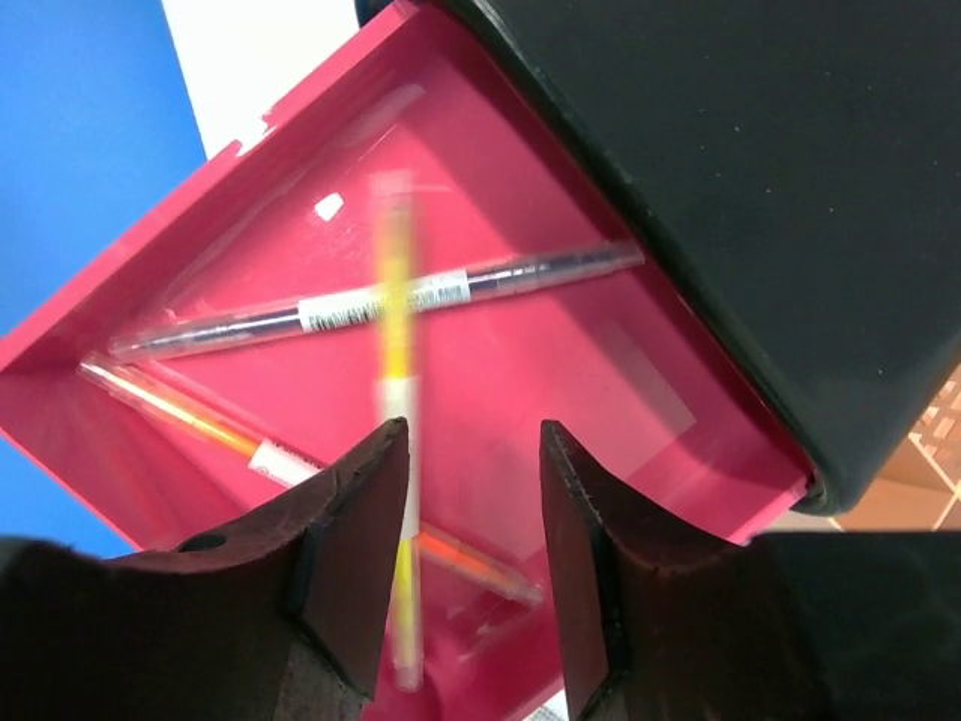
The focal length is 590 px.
1. Estimate the distance from the fingertips to the dark pen at column 496, row 275.
4.9 centimetres
2. Give the along-axis distance from the fingertip plane to the orange pen at column 194, row 422.
1.1 centimetres
3. how far r the fingers from the yellow pen at column 392, row 301
4.5 centimetres
4. Gripper needs to go left or right to reach the orange pen at column 194, row 422?
Left
